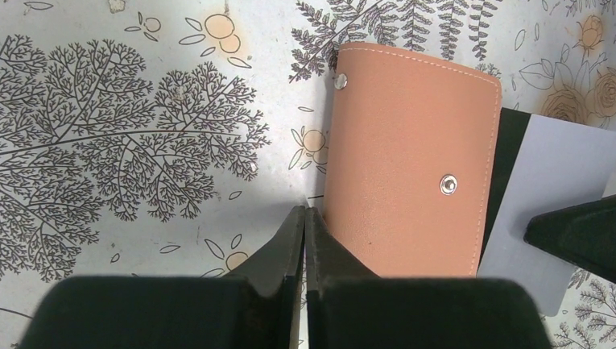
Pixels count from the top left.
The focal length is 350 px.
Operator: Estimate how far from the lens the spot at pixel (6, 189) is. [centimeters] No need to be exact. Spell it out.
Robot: Twelve centimetres.
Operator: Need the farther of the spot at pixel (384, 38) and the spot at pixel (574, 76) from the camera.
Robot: The spot at pixel (574, 76).
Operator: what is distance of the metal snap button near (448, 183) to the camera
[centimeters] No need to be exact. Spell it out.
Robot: Fifteen centimetres.
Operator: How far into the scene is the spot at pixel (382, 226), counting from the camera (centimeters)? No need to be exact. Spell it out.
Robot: Fifteen centimetres.
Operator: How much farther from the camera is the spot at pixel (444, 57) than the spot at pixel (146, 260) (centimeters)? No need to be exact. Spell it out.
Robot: Three centimetres.
